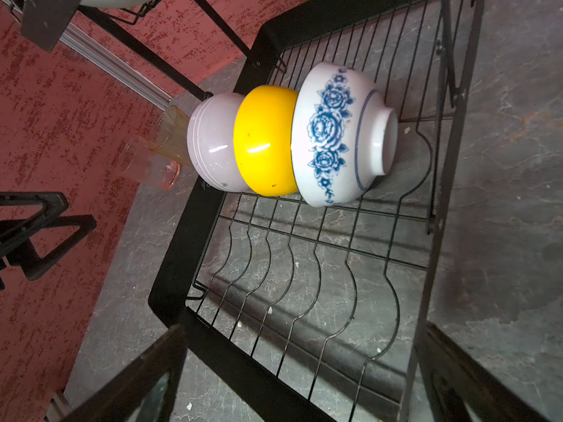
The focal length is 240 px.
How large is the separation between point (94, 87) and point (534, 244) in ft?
2.88

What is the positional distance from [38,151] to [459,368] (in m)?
0.78

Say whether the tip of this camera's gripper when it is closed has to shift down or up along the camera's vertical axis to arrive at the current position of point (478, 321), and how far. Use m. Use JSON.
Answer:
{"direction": "down", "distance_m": 0.027}

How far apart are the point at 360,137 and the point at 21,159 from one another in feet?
2.33

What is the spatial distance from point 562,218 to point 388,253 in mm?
119

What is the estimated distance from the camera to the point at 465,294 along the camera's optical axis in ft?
0.56

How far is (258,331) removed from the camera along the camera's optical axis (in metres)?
0.25

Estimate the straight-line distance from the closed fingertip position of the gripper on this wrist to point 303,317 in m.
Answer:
0.16

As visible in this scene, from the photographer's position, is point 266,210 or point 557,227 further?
point 266,210

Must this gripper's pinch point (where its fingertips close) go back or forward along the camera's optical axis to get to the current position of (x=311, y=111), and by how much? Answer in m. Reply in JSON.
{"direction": "forward", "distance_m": 0.067}

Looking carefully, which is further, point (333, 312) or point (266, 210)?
point (266, 210)

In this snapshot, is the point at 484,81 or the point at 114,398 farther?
the point at 484,81

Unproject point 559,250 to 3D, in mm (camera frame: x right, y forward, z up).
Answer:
(188, 147, -25)

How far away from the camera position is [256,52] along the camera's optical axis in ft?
1.18

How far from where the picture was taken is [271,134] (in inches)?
8.26

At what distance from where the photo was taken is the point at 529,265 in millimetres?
154

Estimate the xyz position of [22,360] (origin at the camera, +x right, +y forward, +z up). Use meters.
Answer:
(-0.525, 0.530, -0.285)

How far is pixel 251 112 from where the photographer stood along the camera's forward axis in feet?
0.71

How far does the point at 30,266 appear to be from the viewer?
0.907 ft

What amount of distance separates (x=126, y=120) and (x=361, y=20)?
0.67 m

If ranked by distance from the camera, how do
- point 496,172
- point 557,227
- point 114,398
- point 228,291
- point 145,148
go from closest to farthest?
point 114,398, point 557,227, point 496,172, point 228,291, point 145,148

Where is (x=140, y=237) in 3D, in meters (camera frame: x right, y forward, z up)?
(-0.307, 0.547, -0.053)

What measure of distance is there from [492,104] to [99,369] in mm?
700

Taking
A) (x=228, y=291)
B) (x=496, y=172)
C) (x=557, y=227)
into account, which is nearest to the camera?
(x=557, y=227)

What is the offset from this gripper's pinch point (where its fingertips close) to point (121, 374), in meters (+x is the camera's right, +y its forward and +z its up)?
(-0.053, -0.020, 0.003)

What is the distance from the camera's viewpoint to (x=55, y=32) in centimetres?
16.8

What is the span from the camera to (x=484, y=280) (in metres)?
0.17
